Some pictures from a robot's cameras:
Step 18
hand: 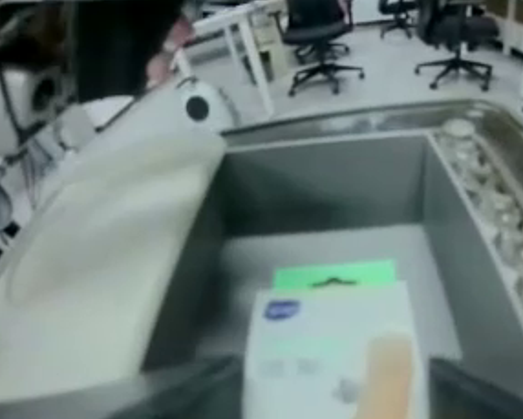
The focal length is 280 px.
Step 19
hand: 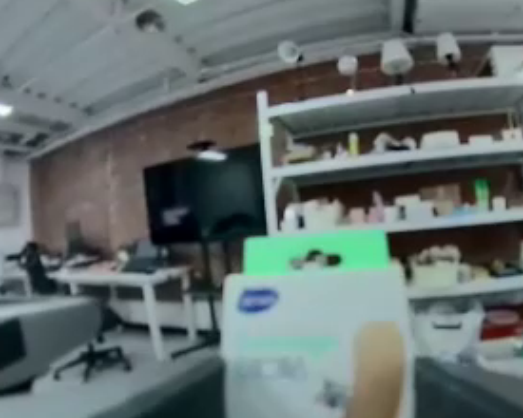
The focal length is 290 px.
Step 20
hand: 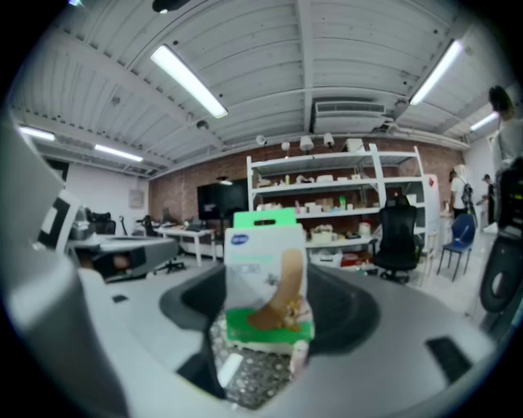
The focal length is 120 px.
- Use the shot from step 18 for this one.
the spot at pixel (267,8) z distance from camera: 80.5 inches.
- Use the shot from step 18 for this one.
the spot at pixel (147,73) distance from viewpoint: 5.5 inches.
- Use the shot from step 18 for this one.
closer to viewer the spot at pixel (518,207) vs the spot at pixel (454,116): The spot at pixel (518,207).
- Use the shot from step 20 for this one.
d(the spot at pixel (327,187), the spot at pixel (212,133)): 102.3 inches.
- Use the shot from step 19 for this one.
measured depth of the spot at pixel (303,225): 74.8 inches.
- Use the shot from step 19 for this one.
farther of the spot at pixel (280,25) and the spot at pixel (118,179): The spot at pixel (118,179).
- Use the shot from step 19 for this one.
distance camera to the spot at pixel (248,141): 105.2 inches.
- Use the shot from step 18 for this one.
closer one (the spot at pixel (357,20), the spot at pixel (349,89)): The spot at pixel (349,89).
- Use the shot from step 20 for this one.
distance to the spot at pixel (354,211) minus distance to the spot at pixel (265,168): -21.9 inches.
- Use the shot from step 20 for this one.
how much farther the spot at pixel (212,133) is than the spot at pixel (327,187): 19.1 inches.
